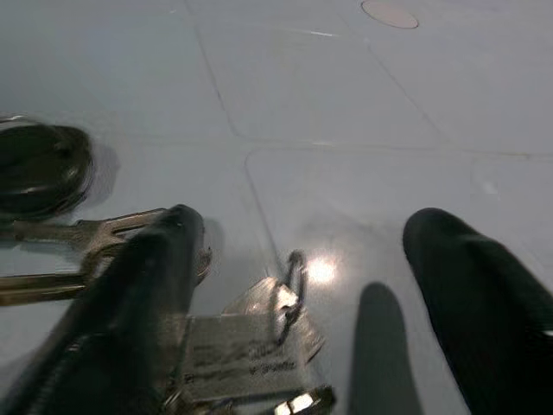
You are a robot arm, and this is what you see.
Is the camera more than 70 millimeters away from the point at [252, 359]?
[a] Yes [b] No
-> a
does the camera sit more than 200 millimeters from the point at [60, 245]
[a] Yes [b] No
-> b
camera to the point at [245, 30] distance pls
[a] 204 millimeters [b] 106 millimeters [c] 55 millimeters [d] 393 millimeters
-> a
